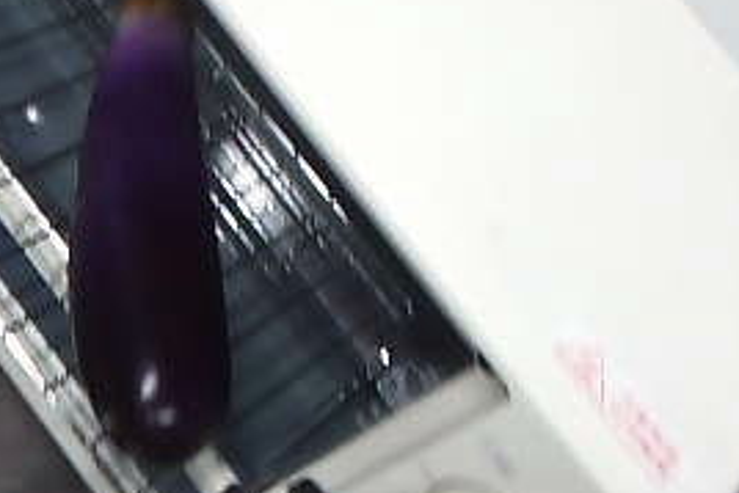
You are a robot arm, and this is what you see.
Q1. What's the eggplant at (144, 232)'s width? Tell me briefly.
A1. The eggplant at (144, 232): about 47 mm.

